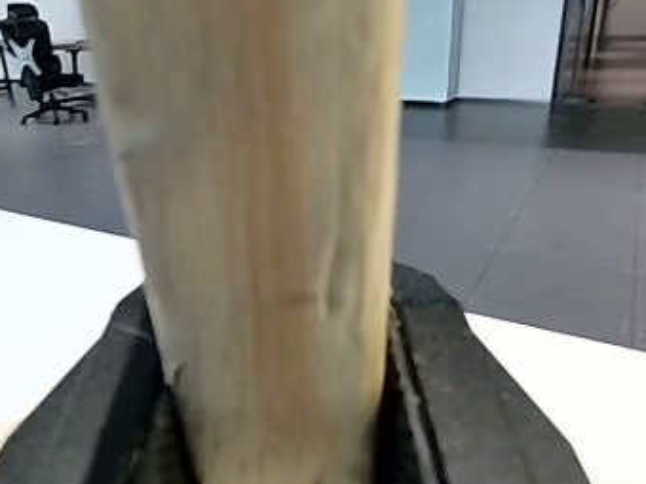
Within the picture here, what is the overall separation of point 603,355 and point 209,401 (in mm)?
411

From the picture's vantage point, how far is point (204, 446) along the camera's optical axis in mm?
67

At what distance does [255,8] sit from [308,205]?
18mm

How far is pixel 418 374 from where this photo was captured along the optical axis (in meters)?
0.06

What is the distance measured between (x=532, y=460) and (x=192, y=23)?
5.1 centimetres

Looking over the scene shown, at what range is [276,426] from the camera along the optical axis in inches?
2.53

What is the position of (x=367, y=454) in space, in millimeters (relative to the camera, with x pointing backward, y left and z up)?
(-69, -5, -25)

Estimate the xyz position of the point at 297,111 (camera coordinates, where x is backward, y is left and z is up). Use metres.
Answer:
(-0.050, 0.002, 0.012)

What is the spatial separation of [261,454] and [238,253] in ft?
0.09

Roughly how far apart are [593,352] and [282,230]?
1.370ft

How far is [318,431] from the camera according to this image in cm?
6.5

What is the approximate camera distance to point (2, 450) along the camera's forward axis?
0.191 feet

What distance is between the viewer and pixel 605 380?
0.39m

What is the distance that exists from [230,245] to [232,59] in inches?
0.67

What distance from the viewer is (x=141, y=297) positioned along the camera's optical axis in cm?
7.5

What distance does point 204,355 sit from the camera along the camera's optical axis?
0.197 ft

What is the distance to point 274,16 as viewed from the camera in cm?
4.6

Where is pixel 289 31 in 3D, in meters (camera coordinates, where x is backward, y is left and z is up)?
(-0.047, 0.003, 0.017)
